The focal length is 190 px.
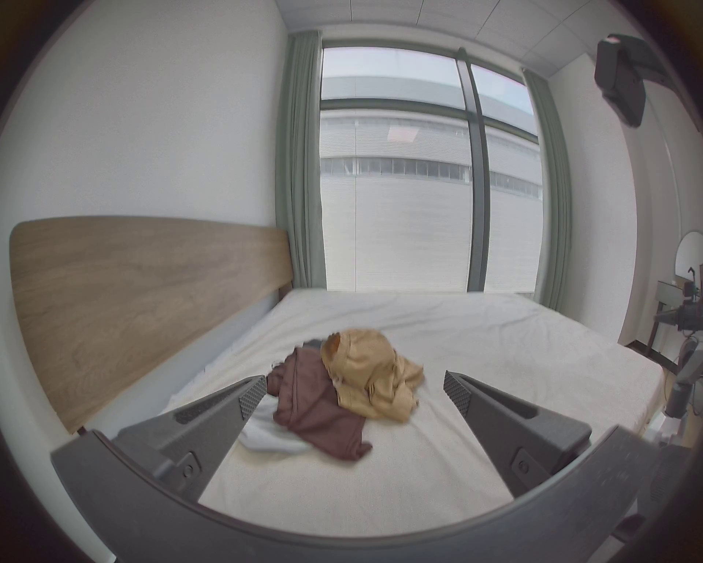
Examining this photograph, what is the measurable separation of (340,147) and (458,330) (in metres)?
1.614

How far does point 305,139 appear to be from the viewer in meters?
1.215

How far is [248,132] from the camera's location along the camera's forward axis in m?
0.847

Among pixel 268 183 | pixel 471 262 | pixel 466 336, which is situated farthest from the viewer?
pixel 471 262

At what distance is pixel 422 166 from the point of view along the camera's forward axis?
1.423 meters

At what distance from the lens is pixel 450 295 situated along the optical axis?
1395mm

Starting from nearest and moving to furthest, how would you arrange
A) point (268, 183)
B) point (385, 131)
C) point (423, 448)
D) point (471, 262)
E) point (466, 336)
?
point (423, 448)
point (466, 336)
point (268, 183)
point (385, 131)
point (471, 262)

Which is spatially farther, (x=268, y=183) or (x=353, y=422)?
(x=268, y=183)

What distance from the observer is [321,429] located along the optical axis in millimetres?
330

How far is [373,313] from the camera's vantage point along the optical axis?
1033 millimetres

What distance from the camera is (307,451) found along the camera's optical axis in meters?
0.301

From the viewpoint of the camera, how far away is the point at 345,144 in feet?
4.616

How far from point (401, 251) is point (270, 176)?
3.913 feet

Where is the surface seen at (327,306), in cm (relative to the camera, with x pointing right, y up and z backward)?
(-13.8, -14.8, -111.8)

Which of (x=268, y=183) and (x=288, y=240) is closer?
(x=268, y=183)

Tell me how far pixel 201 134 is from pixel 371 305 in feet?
4.017

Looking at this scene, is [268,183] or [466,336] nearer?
[466,336]

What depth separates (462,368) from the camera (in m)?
0.545

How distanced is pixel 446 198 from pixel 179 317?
189.2cm

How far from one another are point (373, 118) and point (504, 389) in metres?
2.002

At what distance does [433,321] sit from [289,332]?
703 millimetres

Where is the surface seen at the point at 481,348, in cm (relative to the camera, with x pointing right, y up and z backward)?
(52.5, -26.7, -64.9)

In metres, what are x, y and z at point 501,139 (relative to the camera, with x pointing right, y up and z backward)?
(1.445, 1.364, -1.250)
